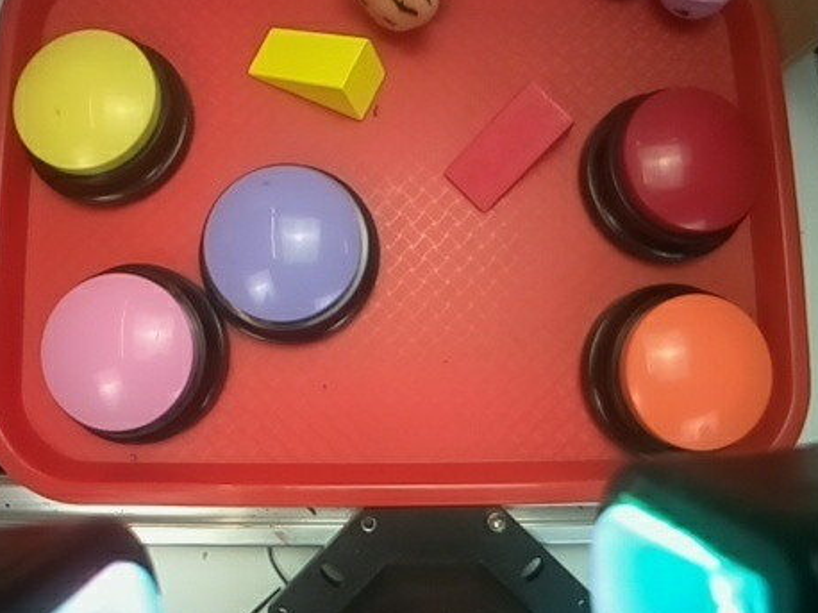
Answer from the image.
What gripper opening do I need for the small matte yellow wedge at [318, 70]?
3.3 centimeters.

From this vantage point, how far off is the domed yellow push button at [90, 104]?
26.1 centimeters.

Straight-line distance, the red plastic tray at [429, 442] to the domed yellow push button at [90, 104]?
22.3 centimeters.

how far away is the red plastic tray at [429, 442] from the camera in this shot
28.8 centimeters.

